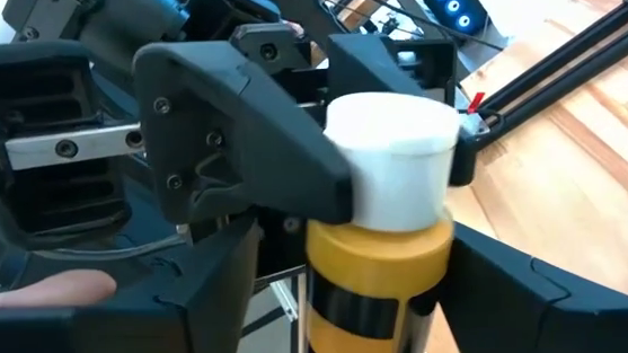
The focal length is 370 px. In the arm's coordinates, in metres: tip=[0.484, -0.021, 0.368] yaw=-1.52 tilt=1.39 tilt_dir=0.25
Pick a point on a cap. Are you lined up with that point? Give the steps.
Cap: at (390, 131)
Where the gripper would land if lowered vertically: (348, 230)
Gap right in the picture ≈ 0.035 m
Gap up in the picture ≈ -0.017 m, after correcting for the viewing angle (in raw pixels, the point is above the landing spot)
Picture right, in the arm's axes = (cos(yaw), sin(yaw)) = (cos(-1.52), sin(-1.52)) = (0.051, -0.999)
Picture up, in the arm's axes = (-sin(yaw), cos(yaw)) = (0.999, 0.051)
Move = gap right × picture right + gap up × picture up = 0.035 × (0.051, -0.999) + (-0.017) × (0.999, 0.051) = (-0.015, -0.036) m
Target = tip + move = (0.484, -0.021) + (-0.015, -0.036) = (0.469, -0.057) m
Length of the move = √((-0.015)² + (-0.036)²) = 0.039 m
Lined up (within 0.02 m)? 0.039 ≥ 0.02, so no
